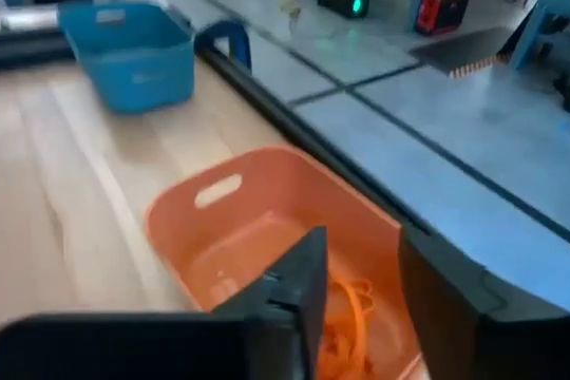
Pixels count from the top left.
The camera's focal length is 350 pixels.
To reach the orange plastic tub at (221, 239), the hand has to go left.
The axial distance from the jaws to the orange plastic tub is 4.5 inches.
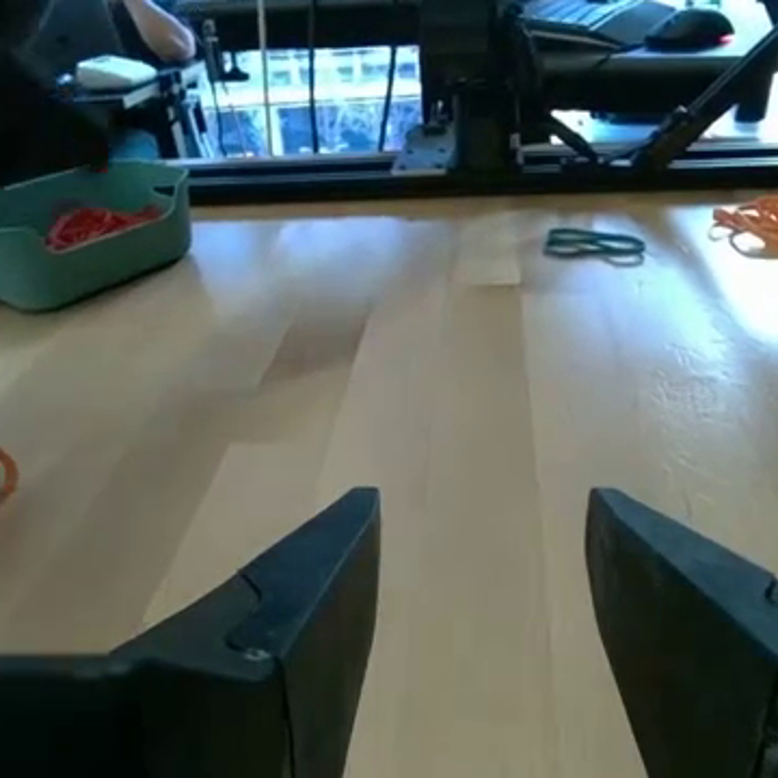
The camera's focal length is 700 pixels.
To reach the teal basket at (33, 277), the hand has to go left.
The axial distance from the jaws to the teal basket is 13.2 inches.
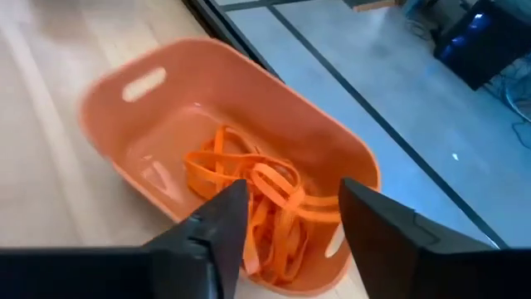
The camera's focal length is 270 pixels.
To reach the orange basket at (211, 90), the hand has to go left.
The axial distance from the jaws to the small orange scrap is 1.5 inches.
